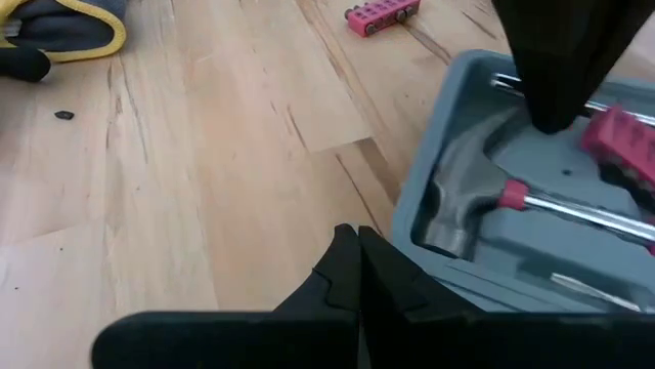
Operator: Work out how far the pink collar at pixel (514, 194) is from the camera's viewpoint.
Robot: 12.2 cm.
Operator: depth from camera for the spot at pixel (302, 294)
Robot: 6.4 cm.
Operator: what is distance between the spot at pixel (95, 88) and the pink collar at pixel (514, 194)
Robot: 23.6 cm.
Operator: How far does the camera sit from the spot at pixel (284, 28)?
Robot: 22.9 cm.
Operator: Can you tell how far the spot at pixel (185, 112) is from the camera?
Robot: 18.7 cm.
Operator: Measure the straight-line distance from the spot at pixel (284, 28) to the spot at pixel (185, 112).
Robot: 9.4 cm.
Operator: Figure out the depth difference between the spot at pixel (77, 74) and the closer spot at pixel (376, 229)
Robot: 7.0 cm.
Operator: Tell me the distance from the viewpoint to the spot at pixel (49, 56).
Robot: 21.1 cm.
